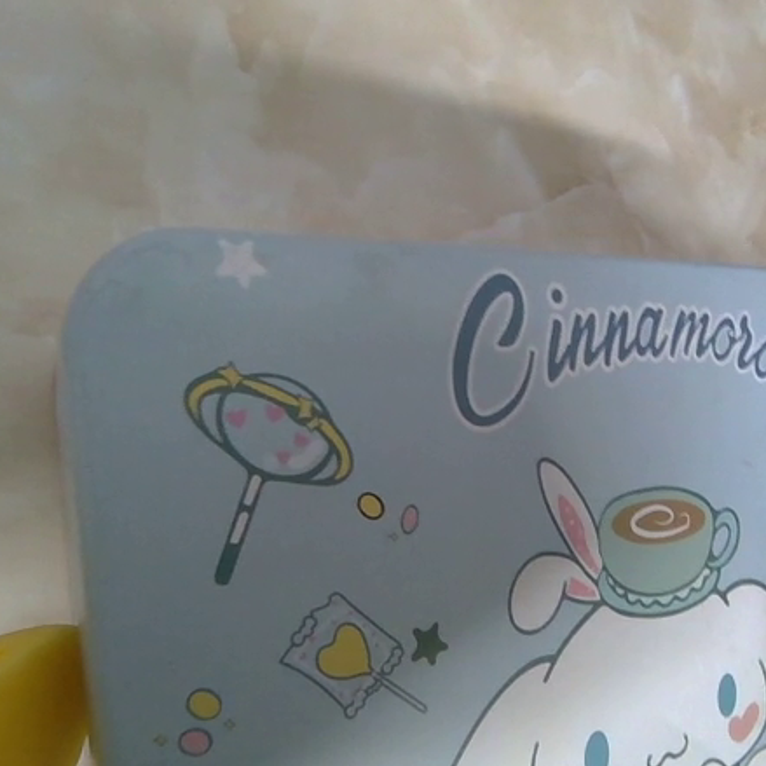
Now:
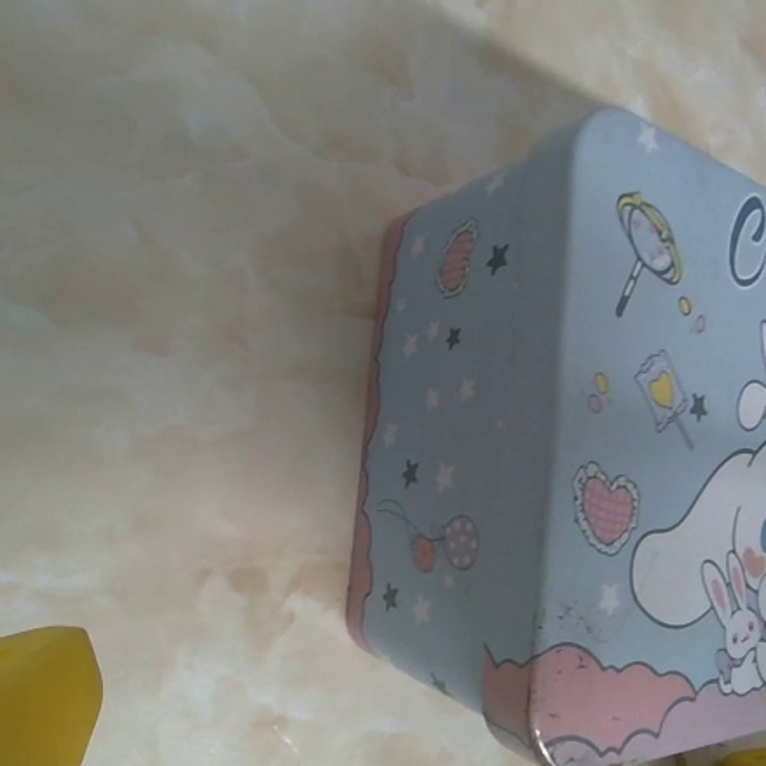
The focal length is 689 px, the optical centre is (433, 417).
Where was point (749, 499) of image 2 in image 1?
[554, 726]
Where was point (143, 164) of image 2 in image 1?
out of view
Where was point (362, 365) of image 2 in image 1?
hidden
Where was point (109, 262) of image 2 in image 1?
out of view
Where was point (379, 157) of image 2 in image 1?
hidden
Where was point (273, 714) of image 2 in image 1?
out of view
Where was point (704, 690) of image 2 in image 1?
out of view
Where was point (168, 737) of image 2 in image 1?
out of view
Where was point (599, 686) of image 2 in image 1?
out of view
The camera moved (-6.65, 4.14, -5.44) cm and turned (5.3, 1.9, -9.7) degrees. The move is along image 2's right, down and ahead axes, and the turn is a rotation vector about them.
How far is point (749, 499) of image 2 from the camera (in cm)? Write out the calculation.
Match in image 1: (554, 726)
Lens distortion: small
With the camera's turn undone = (554, 726) rotated by (-5.3, -1.9, 9.7) degrees = (474, 819)
Shift in y = 819 - 499 = 320 px
Pixels from centre = 819 - 417 = 402 px
Depth = (focal length * move down - pixels from centre * move ahead) / shift = (689 * 4.14 - 402 * (-5.44)) / 320 = (2852.46 - (-2186.88)) / 320 = 5039.34 / 320 = 15.7 cm
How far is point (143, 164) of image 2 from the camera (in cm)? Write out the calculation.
Match in image 1: out of view, so can't triangulate
Depth by eye: about 15.6 cm
